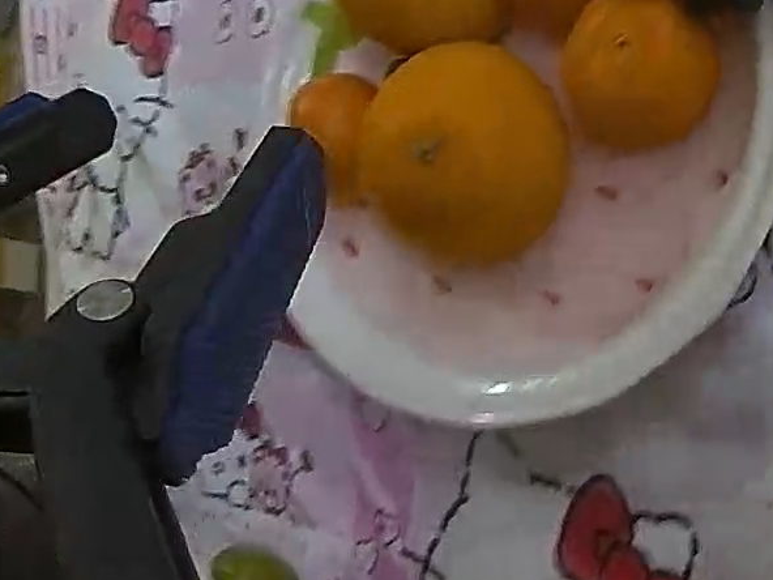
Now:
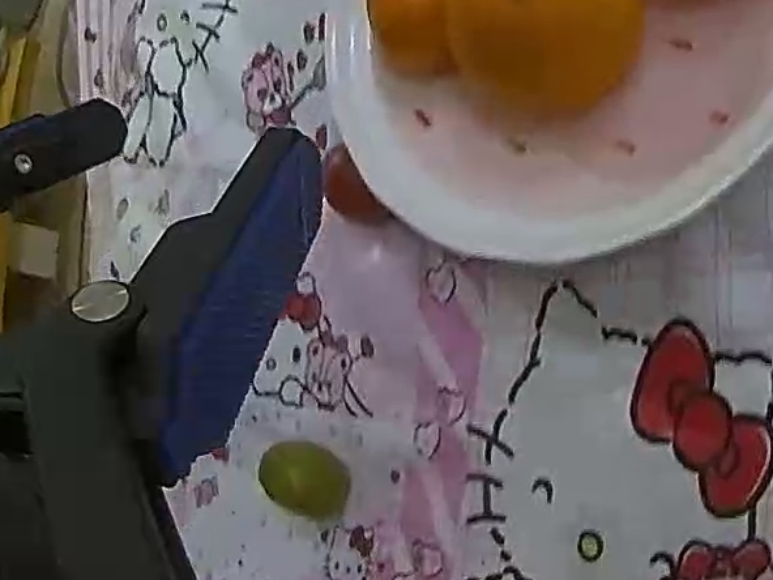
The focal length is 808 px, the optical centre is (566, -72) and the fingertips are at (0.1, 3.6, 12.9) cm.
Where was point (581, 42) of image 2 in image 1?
[500, 200]
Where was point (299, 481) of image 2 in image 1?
out of view
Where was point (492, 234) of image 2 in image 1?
[414, 386]
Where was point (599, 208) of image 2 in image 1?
[521, 370]
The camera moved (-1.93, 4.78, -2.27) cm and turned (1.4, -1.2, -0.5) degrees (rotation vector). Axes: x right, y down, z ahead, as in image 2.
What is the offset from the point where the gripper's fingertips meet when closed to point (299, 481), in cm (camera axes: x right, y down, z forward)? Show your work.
Match in image 1: out of view, so can't triangulate
Estimated depth: about 21.4 cm
Right of the camera: about -9.0 cm
Down from the camera: about 18.6 cm
From the fingertips = (right, down, depth) - fingertips = (-9.0, 18.6, 21.4) - (0.1, 3.6, 12.9) = (-9.1, 15.0, 8.5) cm
Between the fingers? no
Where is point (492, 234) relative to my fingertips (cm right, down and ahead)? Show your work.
Match in image 1: (414, 386)
Lens distortion: too large to triangulate
Estimated depth: about 22.5 cm
Right of the camera: about -2.2 cm
Down from the camera: about 9.0 cm
From the fingertips = (right, down, depth) - fingertips = (-2.2, 9.0, 22.5) - (0.1, 3.6, 12.9) = (-2.3, 5.4, 9.6) cm
Between the fingers? no
